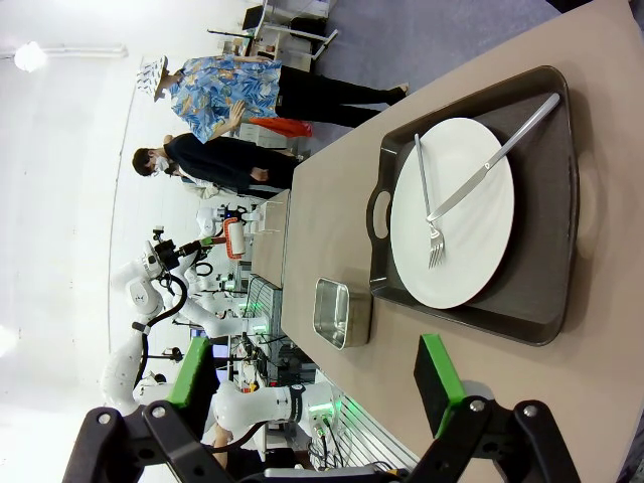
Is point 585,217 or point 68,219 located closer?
point 585,217

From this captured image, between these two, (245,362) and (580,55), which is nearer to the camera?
(580,55)

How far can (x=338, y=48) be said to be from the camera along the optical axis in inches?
132.20

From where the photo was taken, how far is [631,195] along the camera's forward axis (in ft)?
0.794

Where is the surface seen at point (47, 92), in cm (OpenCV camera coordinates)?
(-380.3, -216.9, 366.9)

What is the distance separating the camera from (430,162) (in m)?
0.517

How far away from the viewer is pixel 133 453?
85 mm

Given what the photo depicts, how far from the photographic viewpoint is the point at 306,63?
370.7 cm

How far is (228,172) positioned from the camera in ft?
7.175

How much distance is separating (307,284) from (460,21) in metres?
1.690

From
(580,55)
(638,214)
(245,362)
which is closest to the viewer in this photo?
(638,214)

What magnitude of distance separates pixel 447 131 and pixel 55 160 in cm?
508.8

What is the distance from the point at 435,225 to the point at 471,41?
5.319ft

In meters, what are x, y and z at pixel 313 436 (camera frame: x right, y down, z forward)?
(-0.032, 0.632, 1.124)

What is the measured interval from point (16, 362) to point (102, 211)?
8.271 feet

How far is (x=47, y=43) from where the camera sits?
338.6 cm

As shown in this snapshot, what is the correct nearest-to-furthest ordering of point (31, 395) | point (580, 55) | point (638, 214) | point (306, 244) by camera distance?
point (638, 214), point (580, 55), point (306, 244), point (31, 395)

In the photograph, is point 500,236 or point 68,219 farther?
point 68,219

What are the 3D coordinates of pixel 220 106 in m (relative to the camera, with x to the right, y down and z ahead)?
(-0.579, -0.811, 1.911)

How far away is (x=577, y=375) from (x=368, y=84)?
2853 mm

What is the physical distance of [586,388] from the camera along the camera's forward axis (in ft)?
0.876

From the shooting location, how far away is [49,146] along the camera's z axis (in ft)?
12.337

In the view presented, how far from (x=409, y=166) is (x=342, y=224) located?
32.0 cm
